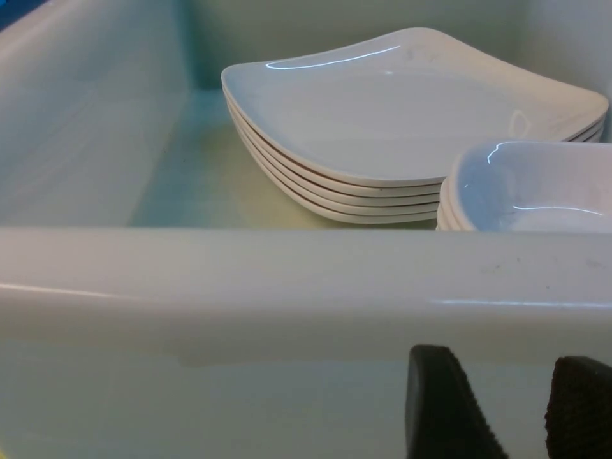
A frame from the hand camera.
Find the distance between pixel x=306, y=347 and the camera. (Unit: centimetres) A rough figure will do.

Maybe 12 centimetres.

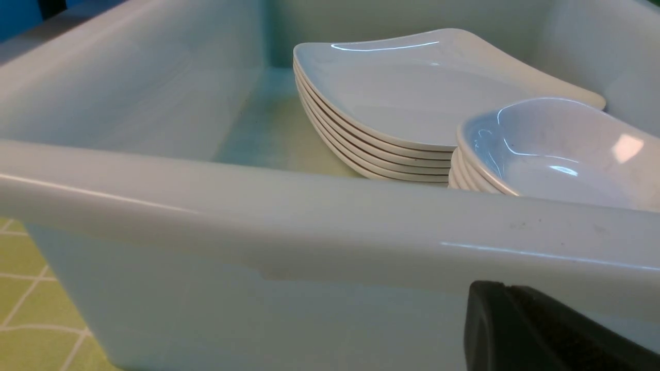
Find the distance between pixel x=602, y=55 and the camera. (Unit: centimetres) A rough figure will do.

Maybe 39 centimetres.

